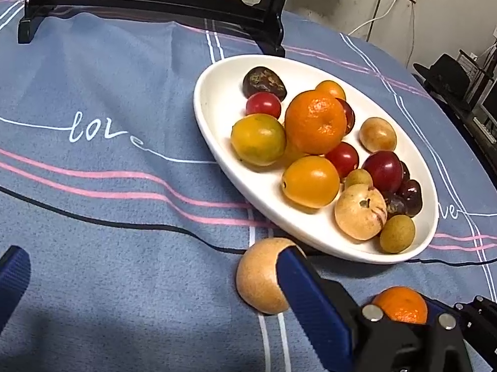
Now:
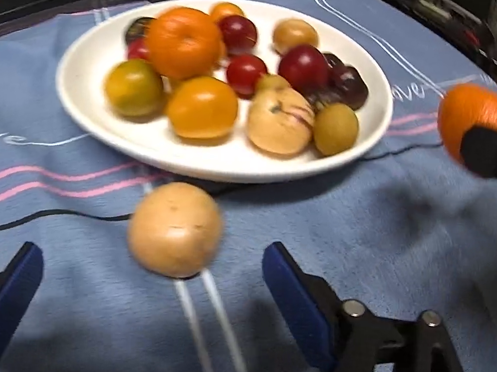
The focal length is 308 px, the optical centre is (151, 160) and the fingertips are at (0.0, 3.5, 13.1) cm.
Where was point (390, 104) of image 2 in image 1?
[435, 223]
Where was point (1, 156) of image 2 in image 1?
[123, 155]
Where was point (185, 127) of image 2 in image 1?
[296, 192]
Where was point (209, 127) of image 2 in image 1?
[314, 200]
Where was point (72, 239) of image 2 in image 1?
[190, 259]
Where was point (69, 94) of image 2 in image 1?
[206, 122]
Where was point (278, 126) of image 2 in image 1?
[362, 219]
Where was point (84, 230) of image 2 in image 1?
[200, 254]
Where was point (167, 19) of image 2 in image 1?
[314, 98]
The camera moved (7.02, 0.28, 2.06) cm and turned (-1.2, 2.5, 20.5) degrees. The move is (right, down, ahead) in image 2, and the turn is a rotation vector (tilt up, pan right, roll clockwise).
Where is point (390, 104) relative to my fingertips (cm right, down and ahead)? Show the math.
Same point in image 1: (435, 223)
Lens distortion: too large to triangulate
Depth by eye ≈ 15.7 cm
Right of the camera ≈ 15.9 cm
Down from the camera ≈ -3.7 cm
From the fingertips = (right, down, depth) - fingertips = (15.9, -3.7, 15.7) - (0.0, 3.5, 13.1) = (15.9, -7.2, 2.6) cm
Between the fingers? no
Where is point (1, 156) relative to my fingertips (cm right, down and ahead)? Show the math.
Same point in image 1: (123, 155)
Lens distortion: too large to triangulate
Depth by eye ≈ 18.6 cm
Right of the camera ≈ -9.9 cm
Down from the camera ≈ -0.2 cm
From the fingertips = (right, down, depth) - fingertips = (-9.9, -0.2, 18.6) - (0.0, 3.5, 13.1) = (-9.9, -3.7, 5.5) cm
Between the fingers? no
